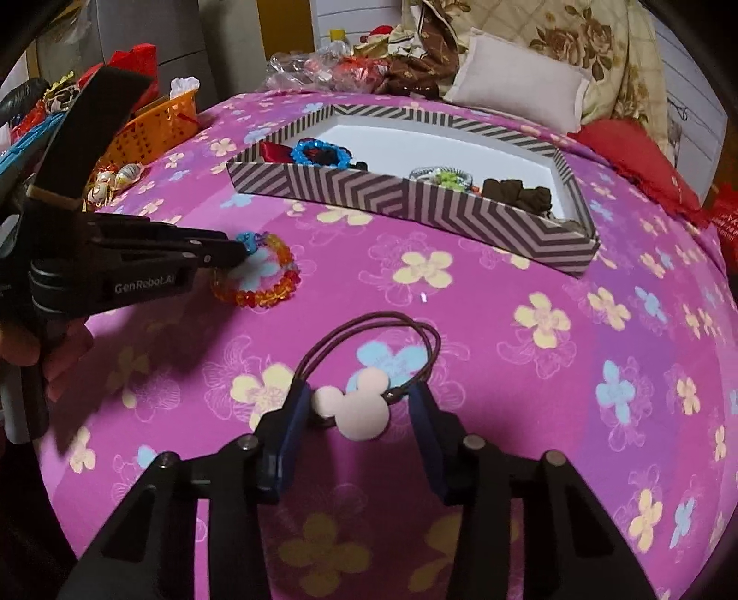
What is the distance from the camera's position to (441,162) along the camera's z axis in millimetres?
267

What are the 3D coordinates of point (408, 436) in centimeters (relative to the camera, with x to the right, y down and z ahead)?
(2.3, 5.3, 11.6)

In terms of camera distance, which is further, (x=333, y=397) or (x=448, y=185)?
(x=448, y=185)

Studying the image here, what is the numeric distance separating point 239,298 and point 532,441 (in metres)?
0.183

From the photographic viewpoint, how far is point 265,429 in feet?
0.270

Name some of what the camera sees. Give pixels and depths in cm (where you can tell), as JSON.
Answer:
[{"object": "bracelet", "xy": [277, 282]}, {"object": "pale mouse-head charm", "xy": [365, 411], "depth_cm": 11.6}, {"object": "brown hair tie", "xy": [383, 316]}]

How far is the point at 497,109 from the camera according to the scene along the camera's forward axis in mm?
554

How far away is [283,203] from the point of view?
0.234 metres

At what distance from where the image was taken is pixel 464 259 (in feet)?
0.584

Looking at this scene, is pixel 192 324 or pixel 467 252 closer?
pixel 192 324

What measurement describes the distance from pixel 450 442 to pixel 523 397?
72 millimetres

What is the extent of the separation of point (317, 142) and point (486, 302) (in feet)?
0.756

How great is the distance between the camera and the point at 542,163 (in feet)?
0.891

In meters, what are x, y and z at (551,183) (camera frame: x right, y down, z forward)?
(0.231, -0.156, 0.247)

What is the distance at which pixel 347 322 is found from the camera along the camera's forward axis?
0.501 feet

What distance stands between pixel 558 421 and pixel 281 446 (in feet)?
0.430

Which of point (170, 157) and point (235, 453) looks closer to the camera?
point (235, 453)

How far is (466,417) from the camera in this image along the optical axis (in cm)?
11.8
